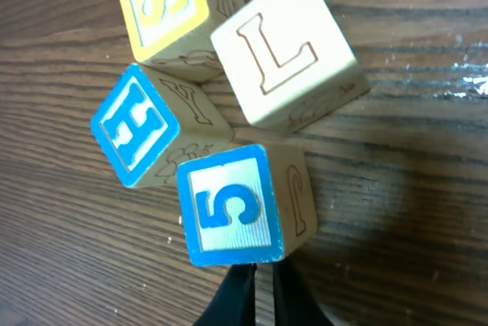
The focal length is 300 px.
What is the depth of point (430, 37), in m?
0.087
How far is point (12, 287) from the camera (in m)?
0.180
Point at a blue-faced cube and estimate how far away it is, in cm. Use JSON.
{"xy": [159, 124], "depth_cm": 9.0}
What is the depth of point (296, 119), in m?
0.089
